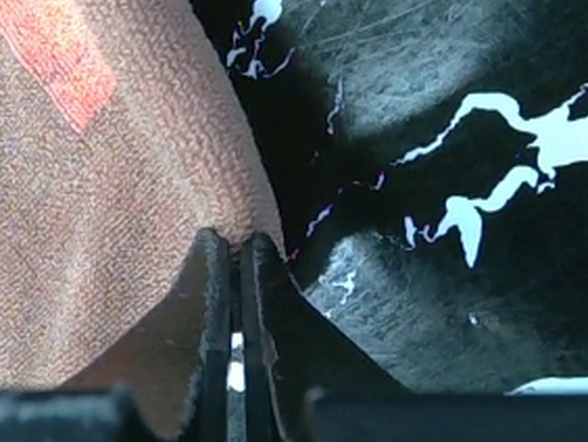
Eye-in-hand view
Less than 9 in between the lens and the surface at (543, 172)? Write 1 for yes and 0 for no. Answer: 1
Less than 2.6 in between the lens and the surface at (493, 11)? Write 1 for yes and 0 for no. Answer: 0
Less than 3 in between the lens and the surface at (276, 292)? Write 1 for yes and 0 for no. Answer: 0
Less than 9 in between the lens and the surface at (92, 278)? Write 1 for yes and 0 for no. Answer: 1
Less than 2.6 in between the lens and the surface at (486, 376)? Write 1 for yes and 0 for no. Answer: 0
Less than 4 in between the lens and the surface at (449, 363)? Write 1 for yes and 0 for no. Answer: 0
